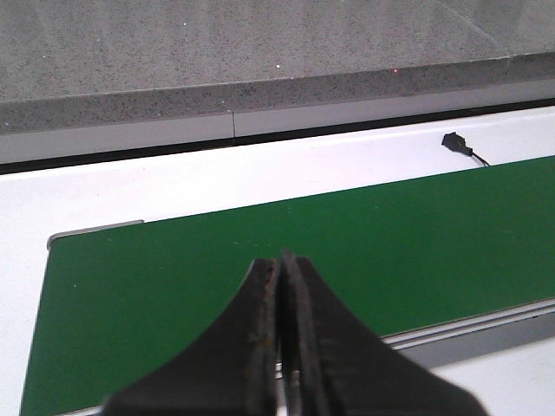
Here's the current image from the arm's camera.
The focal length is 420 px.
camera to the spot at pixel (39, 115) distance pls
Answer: about 485 millimeters
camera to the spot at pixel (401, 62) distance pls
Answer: about 549 millimeters
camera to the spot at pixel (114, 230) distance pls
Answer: about 369 millimeters
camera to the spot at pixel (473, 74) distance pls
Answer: about 574 millimeters
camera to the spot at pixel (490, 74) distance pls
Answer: about 580 millimeters
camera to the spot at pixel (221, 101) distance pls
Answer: about 522 millimeters
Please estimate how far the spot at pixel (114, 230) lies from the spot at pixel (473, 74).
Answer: about 490 millimeters
